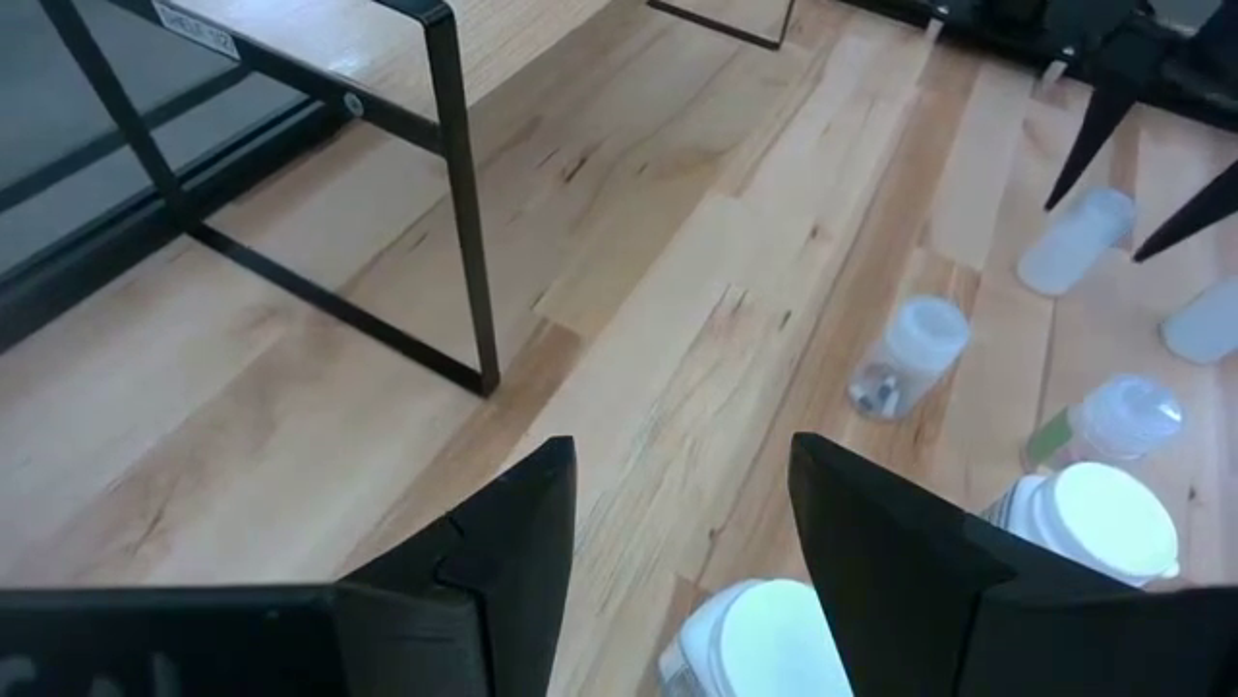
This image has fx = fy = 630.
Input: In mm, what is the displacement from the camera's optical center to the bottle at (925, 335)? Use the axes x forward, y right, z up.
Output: (275, 132, 9)
